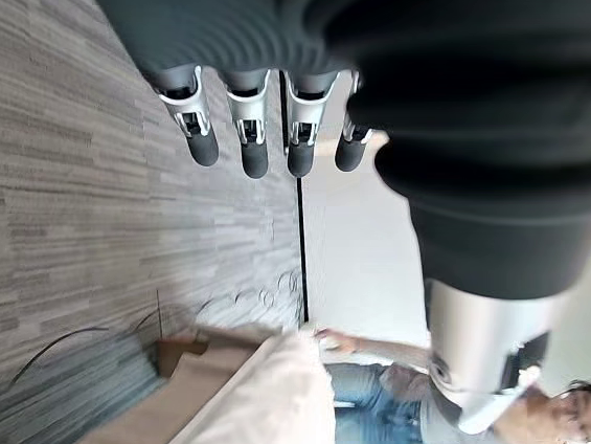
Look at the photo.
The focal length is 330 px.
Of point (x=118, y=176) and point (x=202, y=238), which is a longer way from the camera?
Point (x=202, y=238)
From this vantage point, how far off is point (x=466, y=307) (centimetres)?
10.7cm
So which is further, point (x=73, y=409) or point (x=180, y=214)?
Point (x=180, y=214)
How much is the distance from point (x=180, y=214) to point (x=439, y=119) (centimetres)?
123.5cm
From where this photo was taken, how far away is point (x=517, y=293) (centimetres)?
9.2cm
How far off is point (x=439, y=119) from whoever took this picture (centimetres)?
6.8cm
